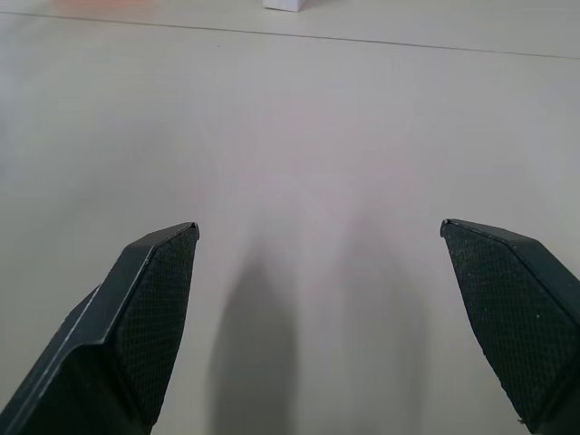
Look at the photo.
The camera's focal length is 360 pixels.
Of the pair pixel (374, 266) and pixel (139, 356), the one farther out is pixel (374, 266).
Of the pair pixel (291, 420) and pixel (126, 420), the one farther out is pixel (291, 420).
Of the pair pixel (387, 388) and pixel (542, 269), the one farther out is pixel (387, 388).
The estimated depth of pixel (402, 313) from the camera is 11.7 centimetres.
